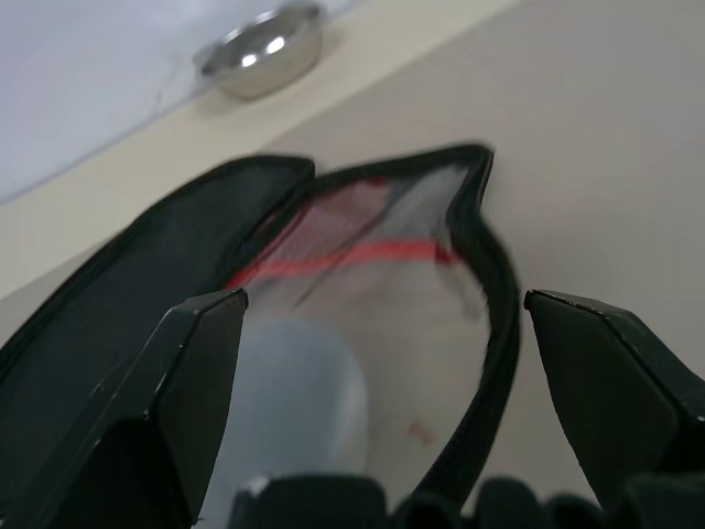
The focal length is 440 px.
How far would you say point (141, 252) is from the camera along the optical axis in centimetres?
34.5

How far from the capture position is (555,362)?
90mm

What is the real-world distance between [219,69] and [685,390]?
22.03 inches

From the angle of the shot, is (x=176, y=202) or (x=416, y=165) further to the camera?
(x=176, y=202)

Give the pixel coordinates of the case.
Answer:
[331,252]

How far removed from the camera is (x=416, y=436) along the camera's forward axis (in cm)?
16.7

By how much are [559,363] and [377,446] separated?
0.340ft

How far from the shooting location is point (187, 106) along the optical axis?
56.6 cm

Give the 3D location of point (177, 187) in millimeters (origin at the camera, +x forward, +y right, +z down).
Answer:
(408, -163, -73)

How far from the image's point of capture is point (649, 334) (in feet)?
0.232

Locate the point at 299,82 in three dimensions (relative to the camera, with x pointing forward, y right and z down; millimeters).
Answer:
(469, -56, -198)

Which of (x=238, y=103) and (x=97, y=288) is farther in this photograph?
(x=238, y=103)

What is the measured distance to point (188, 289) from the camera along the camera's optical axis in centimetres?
28.3

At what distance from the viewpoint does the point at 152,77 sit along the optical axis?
0.562 metres

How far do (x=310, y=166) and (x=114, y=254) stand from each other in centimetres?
18.1

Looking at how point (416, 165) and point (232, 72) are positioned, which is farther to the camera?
point (232, 72)

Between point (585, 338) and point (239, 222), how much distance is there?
27.6cm

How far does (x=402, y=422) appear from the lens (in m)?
0.175
